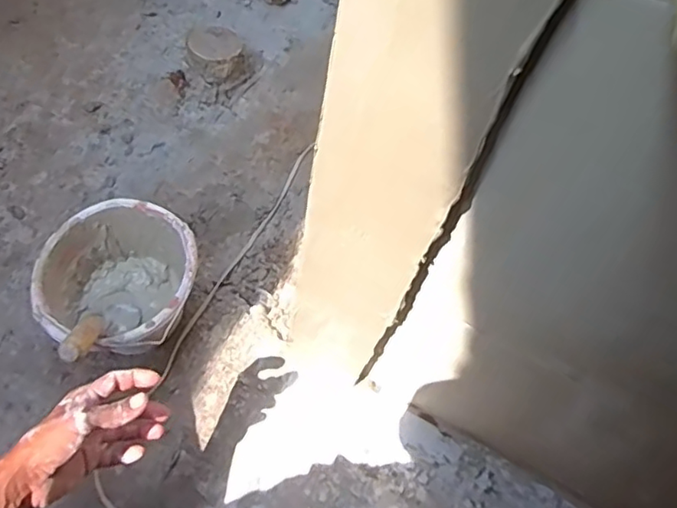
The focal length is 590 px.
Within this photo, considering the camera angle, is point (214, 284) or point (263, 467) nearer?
point (263, 467)

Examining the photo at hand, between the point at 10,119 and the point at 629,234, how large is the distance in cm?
114.2

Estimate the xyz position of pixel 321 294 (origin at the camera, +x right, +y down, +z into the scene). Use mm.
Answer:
(-23, 44, 697)

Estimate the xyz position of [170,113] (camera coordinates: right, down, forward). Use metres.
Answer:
(-0.354, -0.296, 1.177)

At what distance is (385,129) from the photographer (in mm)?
421

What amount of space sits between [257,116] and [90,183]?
1.200ft

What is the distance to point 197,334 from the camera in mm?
950

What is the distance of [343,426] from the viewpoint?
871 mm

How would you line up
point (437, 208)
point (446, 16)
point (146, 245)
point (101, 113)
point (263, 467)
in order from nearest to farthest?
point (446, 16) → point (437, 208) → point (263, 467) → point (146, 245) → point (101, 113)

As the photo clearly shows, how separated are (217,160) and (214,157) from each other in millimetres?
11

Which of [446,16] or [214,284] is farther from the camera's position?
[214,284]

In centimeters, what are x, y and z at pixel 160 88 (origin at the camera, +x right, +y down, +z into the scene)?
(-38.4, -35.7, 119.5)

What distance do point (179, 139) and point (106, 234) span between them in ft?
1.010

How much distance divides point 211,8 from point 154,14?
0.138m

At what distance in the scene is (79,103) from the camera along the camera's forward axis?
115.7 centimetres

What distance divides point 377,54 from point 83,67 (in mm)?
1046

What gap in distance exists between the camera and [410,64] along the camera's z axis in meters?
0.365

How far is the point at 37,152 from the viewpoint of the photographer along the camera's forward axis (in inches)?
42.81

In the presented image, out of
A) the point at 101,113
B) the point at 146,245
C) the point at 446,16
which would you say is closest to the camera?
the point at 446,16

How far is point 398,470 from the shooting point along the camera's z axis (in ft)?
2.798

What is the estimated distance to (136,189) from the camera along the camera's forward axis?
108.8cm

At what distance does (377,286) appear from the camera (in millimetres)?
608

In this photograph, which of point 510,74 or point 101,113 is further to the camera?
point 101,113
